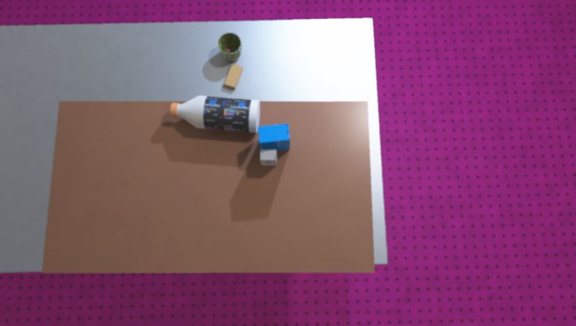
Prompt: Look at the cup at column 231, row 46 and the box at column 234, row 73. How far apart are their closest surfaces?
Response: about 8 mm

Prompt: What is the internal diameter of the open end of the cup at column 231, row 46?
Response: about 47 mm

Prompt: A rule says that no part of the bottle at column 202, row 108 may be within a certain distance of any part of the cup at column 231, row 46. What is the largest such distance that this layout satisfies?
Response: about 96 mm

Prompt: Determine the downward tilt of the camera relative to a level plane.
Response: about 80 degrees

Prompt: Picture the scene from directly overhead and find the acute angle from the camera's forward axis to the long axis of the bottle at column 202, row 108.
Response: about 85 degrees

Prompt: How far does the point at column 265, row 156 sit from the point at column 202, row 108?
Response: about 163 mm

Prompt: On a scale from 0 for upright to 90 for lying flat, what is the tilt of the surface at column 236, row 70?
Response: about 90 degrees

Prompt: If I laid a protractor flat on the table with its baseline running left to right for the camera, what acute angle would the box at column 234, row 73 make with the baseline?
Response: about 71 degrees

